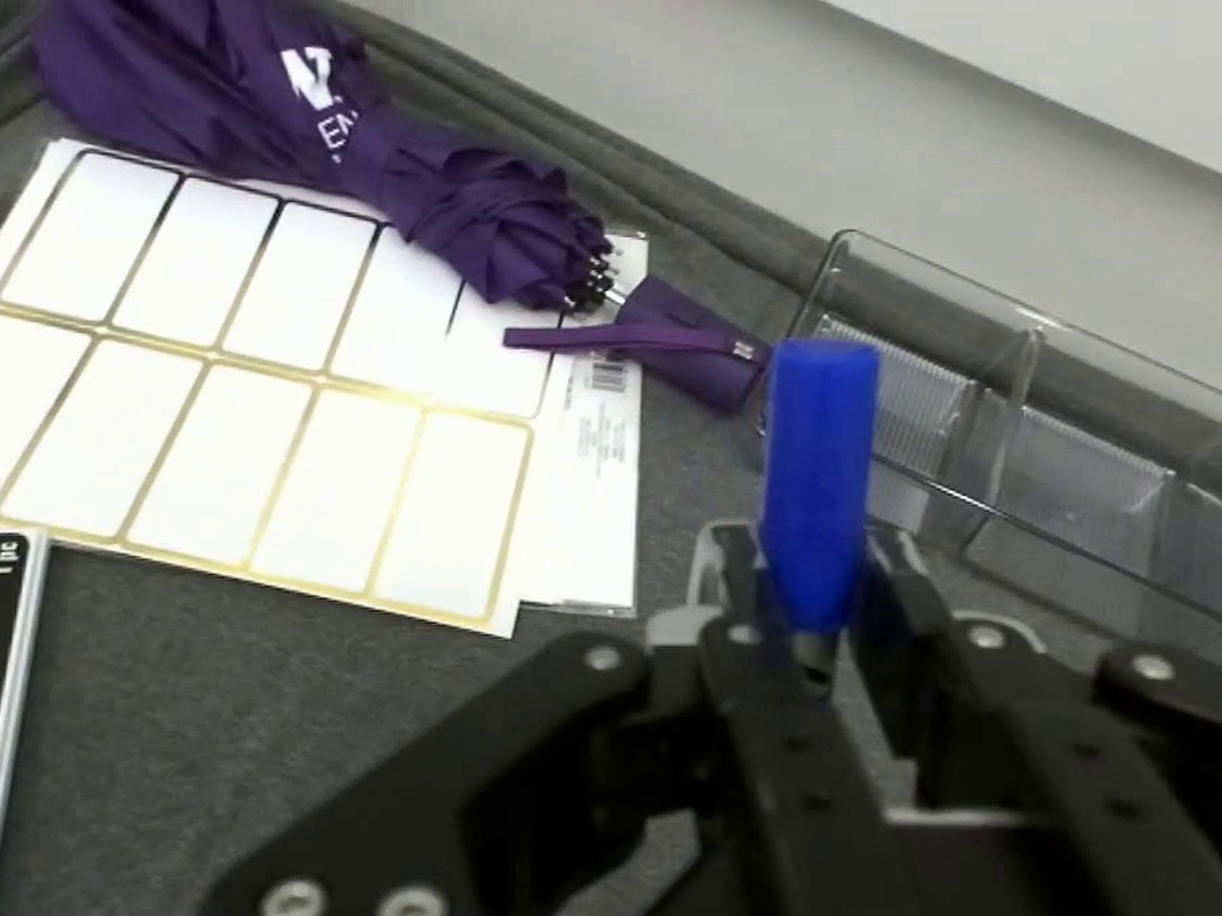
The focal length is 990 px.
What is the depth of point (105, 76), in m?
0.483
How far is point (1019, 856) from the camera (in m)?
0.092
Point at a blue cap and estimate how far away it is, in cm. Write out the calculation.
Position in the image: (819, 473)
Edge pixels: (803, 632), (827, 339)
Size in the image = sqrt((827 - 803)^2 + (632 - 339)^2) = 294 px
Actual size: about 4.7 cm
Distance from the camera = focal length * actual size / size in the image = 990 * 4.7 / 294 = 15.8 cm
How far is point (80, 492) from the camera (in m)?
0.407
